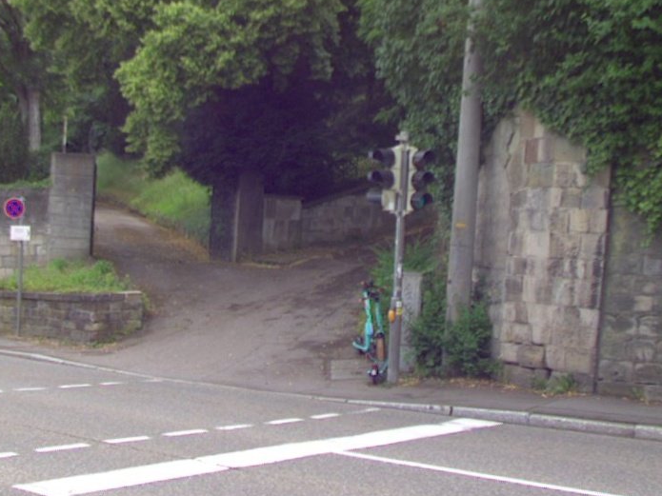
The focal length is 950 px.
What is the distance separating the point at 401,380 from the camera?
43.4 feet

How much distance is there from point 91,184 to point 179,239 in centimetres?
1063

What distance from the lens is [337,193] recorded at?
27.3 m

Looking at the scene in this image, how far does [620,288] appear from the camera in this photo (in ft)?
38.1

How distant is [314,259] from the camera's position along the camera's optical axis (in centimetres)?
2408

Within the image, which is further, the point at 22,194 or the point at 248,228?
the point at 248,228

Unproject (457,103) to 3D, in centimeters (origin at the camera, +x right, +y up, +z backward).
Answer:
(178, 201, -1376)

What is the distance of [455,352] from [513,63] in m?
3.89

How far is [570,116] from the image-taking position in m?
12.0

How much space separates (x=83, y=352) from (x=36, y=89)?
32474 mm

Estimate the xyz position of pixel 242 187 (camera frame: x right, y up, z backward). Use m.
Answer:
(-2.36, 1.55, -24.86)

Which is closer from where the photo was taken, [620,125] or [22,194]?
[620,125]

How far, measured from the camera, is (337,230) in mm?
26672

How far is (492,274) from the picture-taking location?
13.4 metres

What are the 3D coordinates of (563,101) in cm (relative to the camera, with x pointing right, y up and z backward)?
(284, 177, -1204)

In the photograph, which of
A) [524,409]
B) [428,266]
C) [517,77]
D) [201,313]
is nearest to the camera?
[524,409]

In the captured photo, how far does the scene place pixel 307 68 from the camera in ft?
86.1

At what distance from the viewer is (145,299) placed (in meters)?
19.0

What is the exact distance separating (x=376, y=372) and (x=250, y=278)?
9962 millimetres

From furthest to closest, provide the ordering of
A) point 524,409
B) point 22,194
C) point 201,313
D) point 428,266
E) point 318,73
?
point 318,73
point 22,194
point 201,313
point 428,266
point 524,409

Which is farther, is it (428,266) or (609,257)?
(428,266)

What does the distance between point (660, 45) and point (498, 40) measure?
2.31 metres

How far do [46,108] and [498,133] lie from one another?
1845 inches
